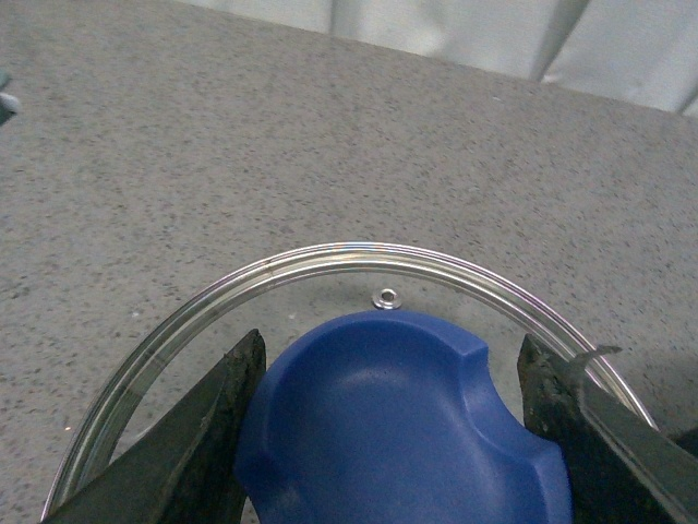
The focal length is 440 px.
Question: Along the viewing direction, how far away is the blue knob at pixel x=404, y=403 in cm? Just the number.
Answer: 8.6

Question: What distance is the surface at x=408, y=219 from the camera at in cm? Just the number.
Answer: 26.6

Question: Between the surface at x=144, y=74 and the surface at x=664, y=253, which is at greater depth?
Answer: surface at x=144, y=74

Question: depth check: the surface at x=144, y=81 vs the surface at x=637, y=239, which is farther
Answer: surface at x=144, y=81

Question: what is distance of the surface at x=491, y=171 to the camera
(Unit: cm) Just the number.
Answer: 30.2

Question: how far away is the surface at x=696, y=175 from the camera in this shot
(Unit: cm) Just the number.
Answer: 32.2

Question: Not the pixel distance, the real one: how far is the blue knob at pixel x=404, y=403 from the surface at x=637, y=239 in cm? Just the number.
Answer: 26.2

